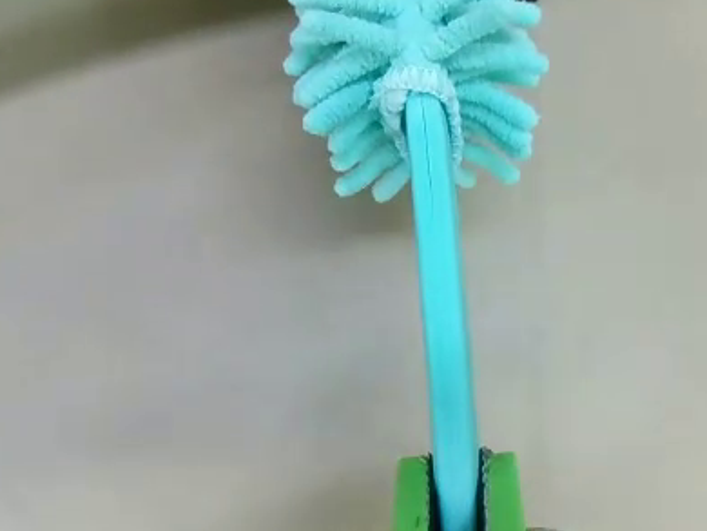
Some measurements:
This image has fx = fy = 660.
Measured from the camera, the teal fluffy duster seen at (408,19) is 15.8 cm away.
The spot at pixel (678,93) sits 31.0 cm from the camera.
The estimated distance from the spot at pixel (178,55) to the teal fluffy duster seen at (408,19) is 18.6 cm.
